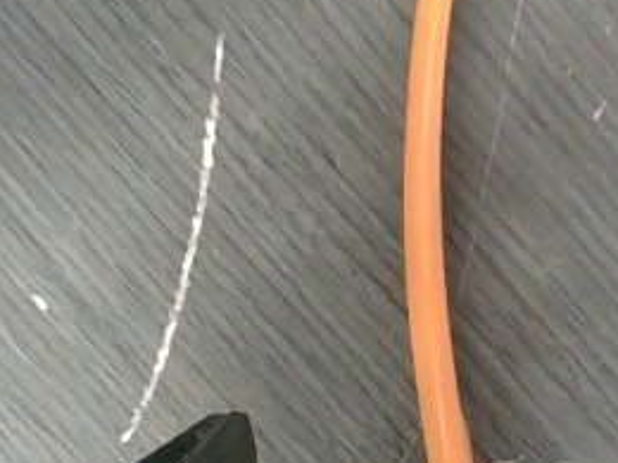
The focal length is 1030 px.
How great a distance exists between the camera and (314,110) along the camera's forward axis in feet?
0.66

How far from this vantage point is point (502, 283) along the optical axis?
19.6cm

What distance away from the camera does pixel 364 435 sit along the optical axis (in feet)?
0.65

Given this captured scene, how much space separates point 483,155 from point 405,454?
0.196ft

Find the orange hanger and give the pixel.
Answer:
(429, 191)

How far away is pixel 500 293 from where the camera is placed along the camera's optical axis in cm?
19.6

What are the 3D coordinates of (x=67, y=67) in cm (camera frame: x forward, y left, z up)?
(20.3, 4.4, 3.0)

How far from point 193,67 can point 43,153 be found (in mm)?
32

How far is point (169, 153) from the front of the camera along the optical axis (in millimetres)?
202

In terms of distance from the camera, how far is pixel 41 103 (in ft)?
0.67

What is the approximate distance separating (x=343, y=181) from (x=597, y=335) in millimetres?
58

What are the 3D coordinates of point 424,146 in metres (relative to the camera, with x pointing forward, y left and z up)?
(0.192, -0.022, 0.016)

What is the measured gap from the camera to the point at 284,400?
0.20 m

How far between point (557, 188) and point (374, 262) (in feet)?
0.12

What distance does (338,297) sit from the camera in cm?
19.9
